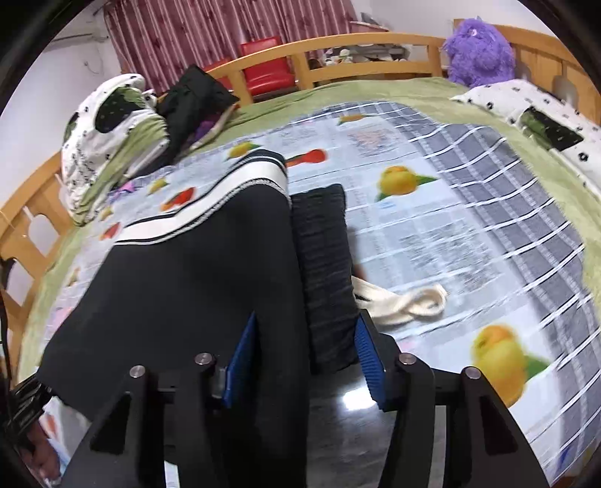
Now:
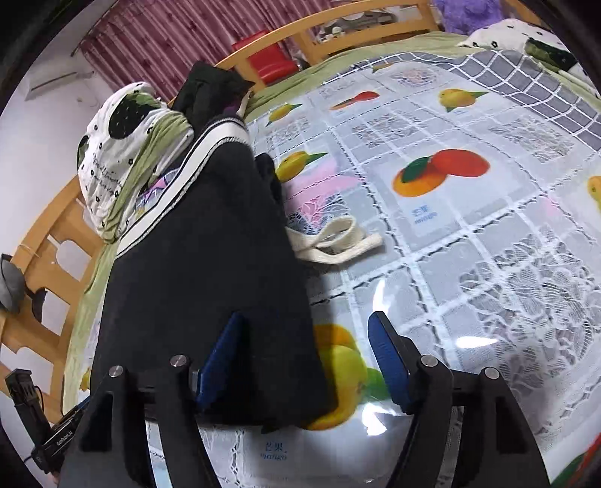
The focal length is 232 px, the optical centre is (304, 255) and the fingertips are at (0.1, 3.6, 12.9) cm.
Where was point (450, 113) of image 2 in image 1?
[377, 205]
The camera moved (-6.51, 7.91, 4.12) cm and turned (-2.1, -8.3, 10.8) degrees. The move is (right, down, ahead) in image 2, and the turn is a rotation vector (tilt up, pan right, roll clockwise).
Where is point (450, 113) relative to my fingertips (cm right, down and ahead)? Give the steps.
In image 1: (377, 205)
Lens distortion: too large to triangulate
Estimated depth ≈ 18.7 cm
Right of the camera ≈ 16.6 cm
Down from the camera ≈ -16.1 cm
Offset = (right, down, depth) - fingertips = (16.6, -16.1, 18.7) - (0.1, 3.6, 12.9) = (16.5, -19.7, 5.8) cm
Would closing now pinch that exact spot? no
